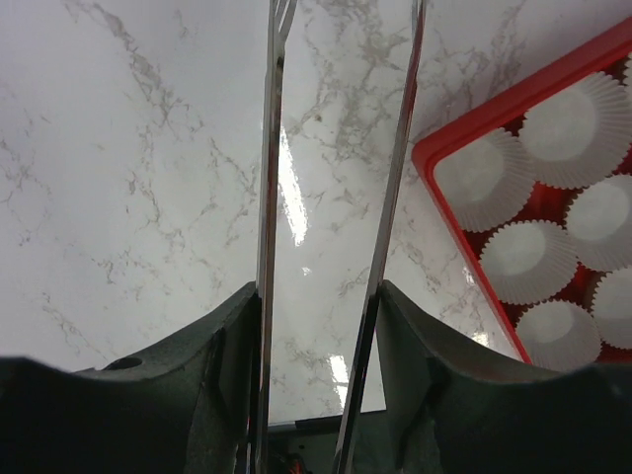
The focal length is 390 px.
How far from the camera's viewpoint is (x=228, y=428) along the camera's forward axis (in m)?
0.092

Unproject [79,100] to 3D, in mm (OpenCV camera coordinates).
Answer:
(-191, -110, 302)

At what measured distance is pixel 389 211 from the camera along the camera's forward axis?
317 millimetres

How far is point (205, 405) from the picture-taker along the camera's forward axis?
74mm

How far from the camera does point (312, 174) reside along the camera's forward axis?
0.314m

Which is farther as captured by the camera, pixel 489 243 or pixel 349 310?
pixel 349 310

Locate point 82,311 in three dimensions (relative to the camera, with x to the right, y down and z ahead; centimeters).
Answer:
(-23.6, 7.1, 37.8)

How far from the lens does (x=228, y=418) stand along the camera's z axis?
9.2cm

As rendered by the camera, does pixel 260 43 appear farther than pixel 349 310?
No

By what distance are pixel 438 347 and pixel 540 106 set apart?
0.794 feet

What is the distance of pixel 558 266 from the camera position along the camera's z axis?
0.979 feet

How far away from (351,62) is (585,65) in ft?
0.484

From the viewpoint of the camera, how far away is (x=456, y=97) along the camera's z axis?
0.286 m

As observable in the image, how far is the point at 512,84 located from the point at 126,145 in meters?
0.302

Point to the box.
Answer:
[464, 227]

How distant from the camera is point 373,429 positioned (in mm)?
410

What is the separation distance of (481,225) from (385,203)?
7.5 centimetres

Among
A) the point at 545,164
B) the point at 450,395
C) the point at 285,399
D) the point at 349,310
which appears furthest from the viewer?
the point at 285,399
